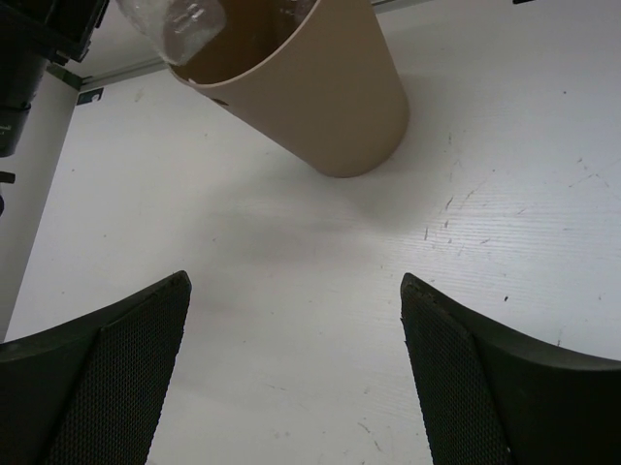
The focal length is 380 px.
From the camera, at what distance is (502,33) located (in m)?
0.457

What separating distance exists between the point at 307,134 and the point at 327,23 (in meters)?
0.117

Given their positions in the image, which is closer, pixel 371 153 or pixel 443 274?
pixel 443 274

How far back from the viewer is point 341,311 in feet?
1.548

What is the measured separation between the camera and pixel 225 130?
0.657 meters

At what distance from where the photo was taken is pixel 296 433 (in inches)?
18.16

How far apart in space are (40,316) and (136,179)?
0.370 m

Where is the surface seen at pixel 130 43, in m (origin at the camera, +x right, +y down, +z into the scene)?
(-0.381, -0.414, 0.795)

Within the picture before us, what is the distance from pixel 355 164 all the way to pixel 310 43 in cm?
19.9

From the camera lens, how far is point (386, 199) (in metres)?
0.478

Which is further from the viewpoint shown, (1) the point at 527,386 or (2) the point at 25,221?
(2) the point at 25,221

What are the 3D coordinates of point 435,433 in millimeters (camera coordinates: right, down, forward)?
(36, 56, 108)

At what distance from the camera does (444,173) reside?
1.475 ft

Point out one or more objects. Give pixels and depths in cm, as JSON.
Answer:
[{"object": "bin", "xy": [330, 97], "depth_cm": 34.5}]

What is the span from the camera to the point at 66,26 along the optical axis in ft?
0.891

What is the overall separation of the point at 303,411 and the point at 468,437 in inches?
16.41

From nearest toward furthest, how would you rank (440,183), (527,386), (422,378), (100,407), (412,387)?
(527,386) → (100,407) → (422,378) → (412,387) → (440,183)

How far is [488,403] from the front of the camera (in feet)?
0.245
